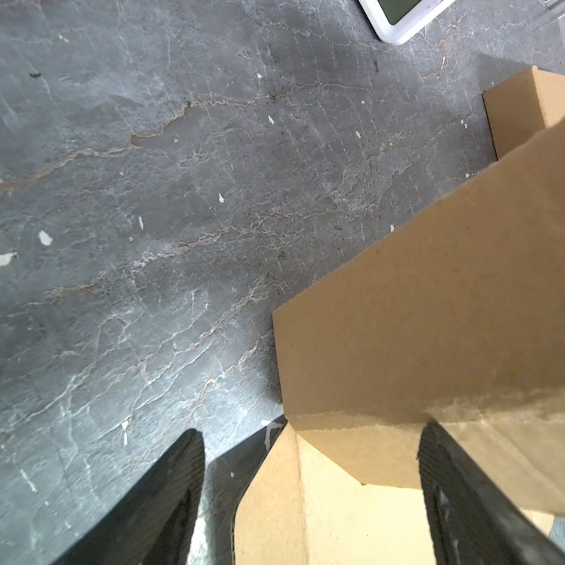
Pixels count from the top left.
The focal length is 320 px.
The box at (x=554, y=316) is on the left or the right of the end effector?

right

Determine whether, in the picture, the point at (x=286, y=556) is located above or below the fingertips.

below

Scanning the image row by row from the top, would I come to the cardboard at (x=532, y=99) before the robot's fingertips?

yes

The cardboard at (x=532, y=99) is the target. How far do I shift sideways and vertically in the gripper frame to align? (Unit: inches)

right by 9.1 inches, then up by 3.4 inches

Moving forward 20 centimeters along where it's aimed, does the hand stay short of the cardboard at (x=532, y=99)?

yes

